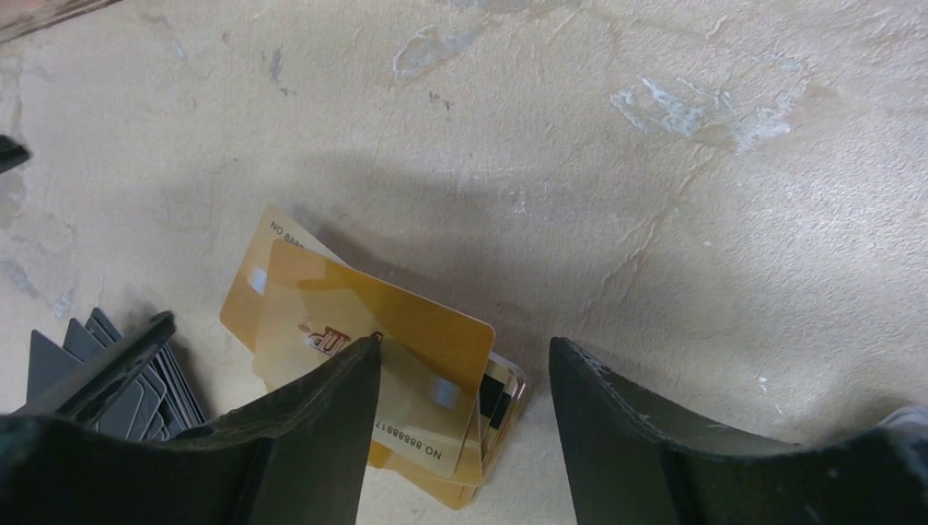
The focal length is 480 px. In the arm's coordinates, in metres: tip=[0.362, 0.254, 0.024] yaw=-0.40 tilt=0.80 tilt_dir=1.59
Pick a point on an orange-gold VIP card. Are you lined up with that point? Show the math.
Orange-gold VIP card: pixel (329, 305)
Where the gripper would land, going straight down: (466, 353)
Error right in the image ≈ -0.047 m
Error up in the image ≈ 0.013 m
Image right, in the arm's axes = (cos(yaw), sin(yaw)) = (cos(-0.40), sin(-0.40)) = (0.921, -0.389)
Image up, in the arm's axes = (-sin(yaw), cos(yaw)) = (0.389, 0.921)
Move = error right × image right + error up × image up = -0.047 × (0.921, -0.389) + 0.013 × (0.389, 0.921) = (-0.038, 0.030) m
New position = tip + move = (0.362, 0.254) + (-0.038, 0.030) = (0.324, 0.284) m
Distance to move = √((-0.038)² + 0.030²) = 0.048 m
Lined up (within 0.02 m)? 0.048 ≥ 0.02, so no
